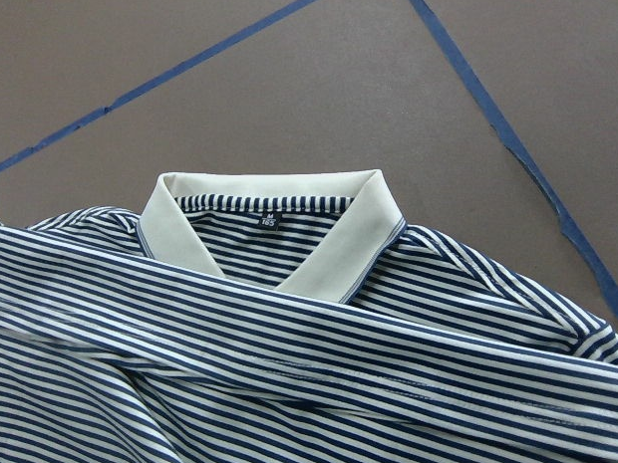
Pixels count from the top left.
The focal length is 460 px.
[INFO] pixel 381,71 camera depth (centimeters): 33.8
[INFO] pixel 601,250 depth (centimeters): 25.9
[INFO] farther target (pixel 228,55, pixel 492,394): pixel 228,55
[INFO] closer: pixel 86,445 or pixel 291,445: pixel 291,445
